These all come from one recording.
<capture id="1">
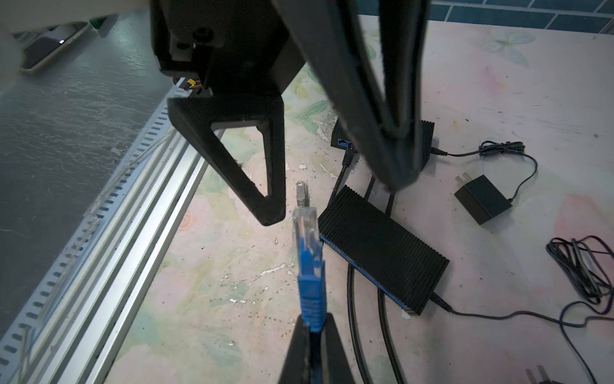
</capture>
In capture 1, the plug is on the right.
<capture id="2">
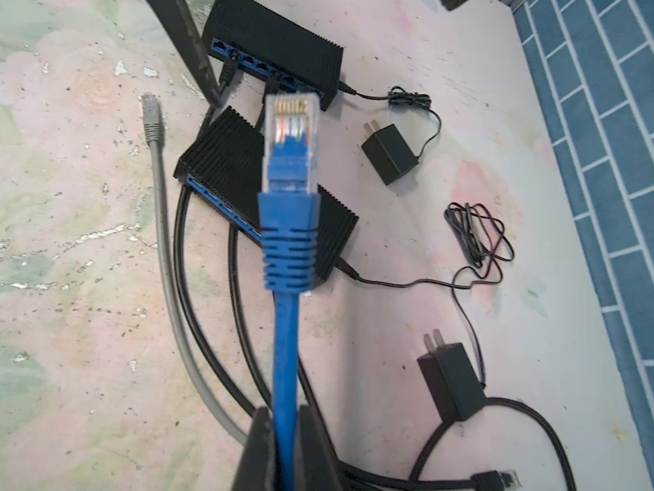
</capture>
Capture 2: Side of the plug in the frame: right.
